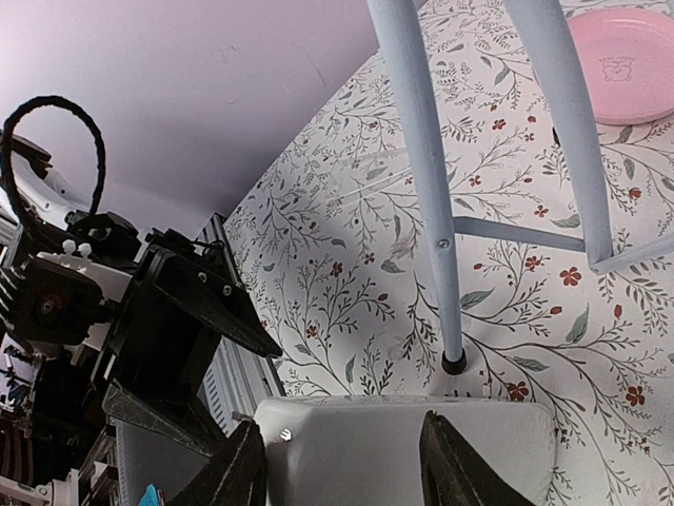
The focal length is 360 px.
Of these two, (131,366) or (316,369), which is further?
(316,369)

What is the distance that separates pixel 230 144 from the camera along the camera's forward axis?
70.0 cm

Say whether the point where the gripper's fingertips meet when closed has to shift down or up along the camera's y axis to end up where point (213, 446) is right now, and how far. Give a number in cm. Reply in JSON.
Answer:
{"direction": "down", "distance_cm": 4.1}

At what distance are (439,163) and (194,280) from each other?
13.0cm

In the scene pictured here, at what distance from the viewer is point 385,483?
97 mm

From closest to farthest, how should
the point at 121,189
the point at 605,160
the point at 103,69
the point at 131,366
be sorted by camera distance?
the point at 131,366
the point at 605,160
the point at 103,69
the point at 121,189

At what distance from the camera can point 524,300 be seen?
25.6 centimetres

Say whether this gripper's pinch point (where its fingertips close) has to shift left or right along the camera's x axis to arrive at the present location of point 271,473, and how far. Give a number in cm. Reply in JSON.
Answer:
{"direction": "left", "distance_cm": 2.1}

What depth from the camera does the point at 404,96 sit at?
0.336ft

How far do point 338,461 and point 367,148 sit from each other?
45.7 cm

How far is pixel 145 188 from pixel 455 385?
2.225 ft

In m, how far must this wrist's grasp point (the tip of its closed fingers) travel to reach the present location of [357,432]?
0.007

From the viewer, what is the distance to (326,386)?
344 millimetres

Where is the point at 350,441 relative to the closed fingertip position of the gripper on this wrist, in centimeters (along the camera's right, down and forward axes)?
(0.2, 0.4, 0.3)

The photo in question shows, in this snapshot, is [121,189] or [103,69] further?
[121,189]

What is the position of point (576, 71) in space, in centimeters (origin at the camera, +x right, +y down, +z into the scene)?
(8.6, -6.5, 9.9)

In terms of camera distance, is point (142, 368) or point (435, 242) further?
point (142, 368)

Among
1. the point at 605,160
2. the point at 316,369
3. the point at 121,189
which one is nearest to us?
the point at 605,160

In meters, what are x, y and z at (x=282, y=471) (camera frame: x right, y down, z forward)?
(-0.016, 0.061, 0.086)

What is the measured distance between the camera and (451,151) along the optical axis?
15.12 inches

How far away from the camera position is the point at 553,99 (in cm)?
11.3

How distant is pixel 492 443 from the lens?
140mm

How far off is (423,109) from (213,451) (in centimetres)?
16.7

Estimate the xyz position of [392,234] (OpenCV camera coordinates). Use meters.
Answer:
(0.058, -0.018, 0.385)

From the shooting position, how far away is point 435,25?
550 mm

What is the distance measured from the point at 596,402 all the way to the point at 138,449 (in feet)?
2.330
